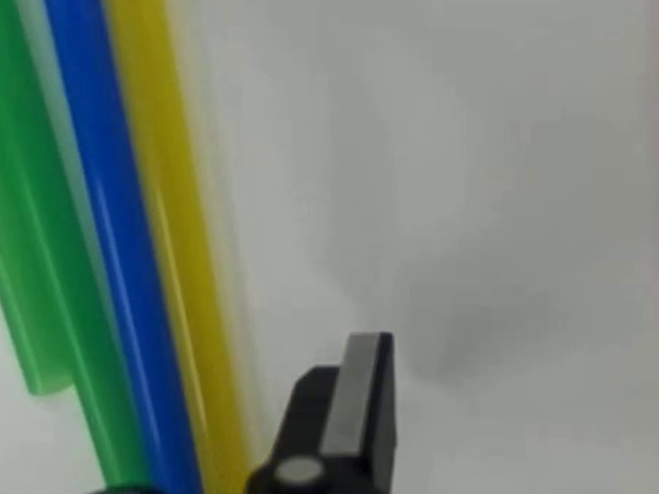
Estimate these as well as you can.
- Now find how far point (579, 177) is from the blue straw at pixel (88, 59). (Unit: cm) Digits only.
= 7.4
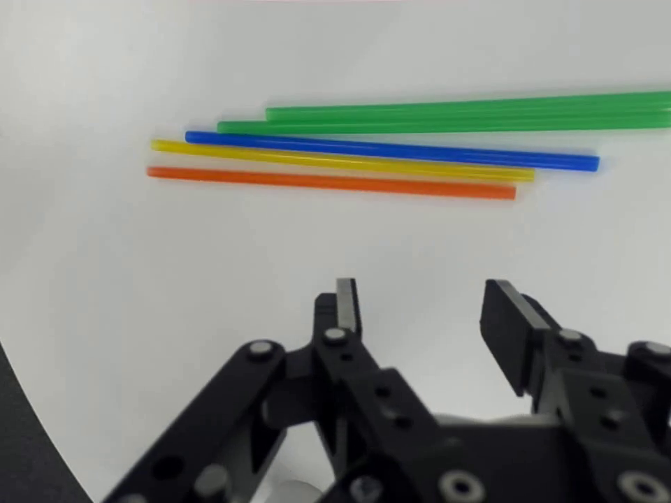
- Now find how far point (8, 189) is from the yellow straw at pixel (342, 161). (Unit: cm) Digits only.
= 30.8
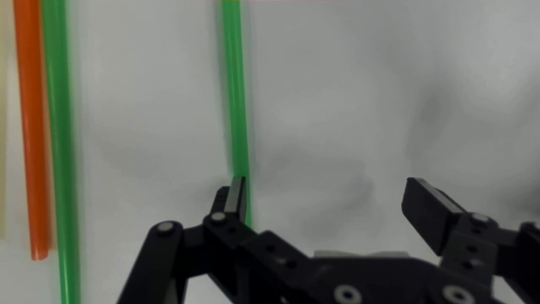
- Now find how far the round white tabletop at pixel (147, 106) is from the smooth orange plastic straw at pixel (34, 135). (Unit: cm) Digits only.
= 5.2
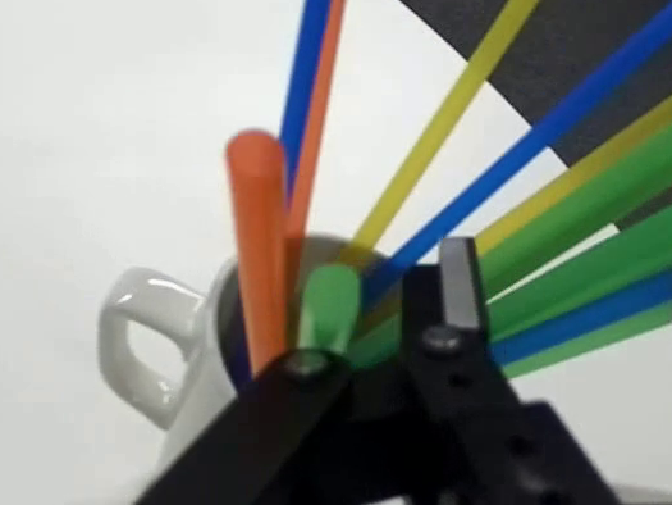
- Now find how far point (583, 32) is from point (593, 124). (Unit: cm) Digits only.
= 44.0
